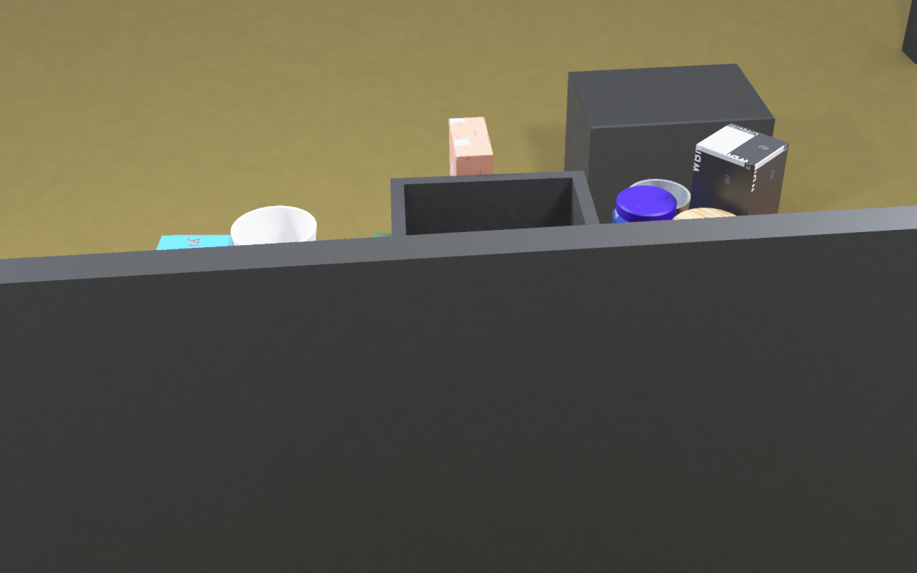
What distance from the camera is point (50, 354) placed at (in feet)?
1.77

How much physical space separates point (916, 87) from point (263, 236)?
285.3 centimetres

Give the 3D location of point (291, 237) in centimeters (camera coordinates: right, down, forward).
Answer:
(-18.3, -5.4, 130.7)

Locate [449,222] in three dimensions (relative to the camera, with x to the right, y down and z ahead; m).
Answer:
(-0.009, -0.067, 1.244)

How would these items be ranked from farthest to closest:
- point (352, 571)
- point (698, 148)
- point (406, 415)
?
point (698, 148)
point (352, 571)
point (406, 415)

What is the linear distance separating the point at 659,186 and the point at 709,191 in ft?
0.46

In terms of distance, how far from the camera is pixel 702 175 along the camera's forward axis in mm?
1240

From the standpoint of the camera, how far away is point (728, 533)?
646 millimetres

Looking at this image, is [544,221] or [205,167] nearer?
[544,221]

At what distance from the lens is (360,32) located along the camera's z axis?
4.01 m

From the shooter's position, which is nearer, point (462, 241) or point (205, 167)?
point (462, 241)

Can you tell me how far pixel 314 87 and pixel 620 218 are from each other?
8.287 ft

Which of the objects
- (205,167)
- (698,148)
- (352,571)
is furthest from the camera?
(205,167)

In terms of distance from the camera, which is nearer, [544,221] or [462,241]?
[462,241]

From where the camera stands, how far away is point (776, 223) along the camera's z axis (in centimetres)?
54.9

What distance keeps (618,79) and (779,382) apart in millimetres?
2393

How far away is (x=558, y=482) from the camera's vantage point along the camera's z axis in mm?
613

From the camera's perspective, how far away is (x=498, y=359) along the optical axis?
564 mm

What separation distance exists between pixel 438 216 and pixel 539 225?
10.7 centimetres

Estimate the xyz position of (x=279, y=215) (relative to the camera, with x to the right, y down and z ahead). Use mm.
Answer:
(-195, -77, 1297)

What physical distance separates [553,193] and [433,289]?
709 millimetres

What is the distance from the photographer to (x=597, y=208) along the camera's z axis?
2818mm

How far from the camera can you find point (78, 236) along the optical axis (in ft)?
9.72
